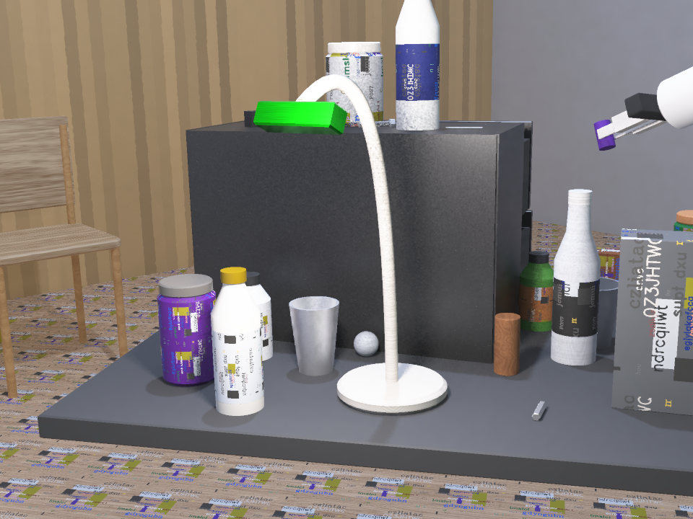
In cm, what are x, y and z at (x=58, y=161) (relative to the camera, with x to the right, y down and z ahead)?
(-103.3, -35.4, 309.2)

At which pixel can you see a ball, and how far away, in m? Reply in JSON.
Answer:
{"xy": [366, 343], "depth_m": 1.183}

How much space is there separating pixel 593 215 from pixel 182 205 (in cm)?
240.3

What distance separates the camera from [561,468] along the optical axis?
35.03 inches

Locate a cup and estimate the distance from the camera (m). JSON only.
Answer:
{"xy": [315, 333], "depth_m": 1.112}

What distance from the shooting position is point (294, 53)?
4.586 m

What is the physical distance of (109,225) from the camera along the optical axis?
4108 mm

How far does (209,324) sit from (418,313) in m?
0.287

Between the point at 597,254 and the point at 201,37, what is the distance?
345.2 centimetres

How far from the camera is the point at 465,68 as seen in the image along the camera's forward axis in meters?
5.382

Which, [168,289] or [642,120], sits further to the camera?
[642,120]

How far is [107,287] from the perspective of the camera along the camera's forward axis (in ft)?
13.256

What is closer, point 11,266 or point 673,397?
point 673,397

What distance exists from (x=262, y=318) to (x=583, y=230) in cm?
44.4

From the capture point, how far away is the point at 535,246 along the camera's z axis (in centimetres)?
473.0

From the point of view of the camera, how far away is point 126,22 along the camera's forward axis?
3.991 metres

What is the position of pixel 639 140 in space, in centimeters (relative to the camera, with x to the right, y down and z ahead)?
(162.3, -65.7, 476.1)

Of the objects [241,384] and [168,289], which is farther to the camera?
[168,289]

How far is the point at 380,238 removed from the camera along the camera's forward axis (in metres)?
1.007
